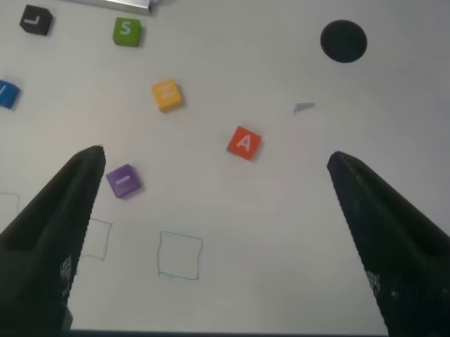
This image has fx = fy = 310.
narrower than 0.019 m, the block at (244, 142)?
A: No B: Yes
A: No
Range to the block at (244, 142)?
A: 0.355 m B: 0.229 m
A: 0.355 m
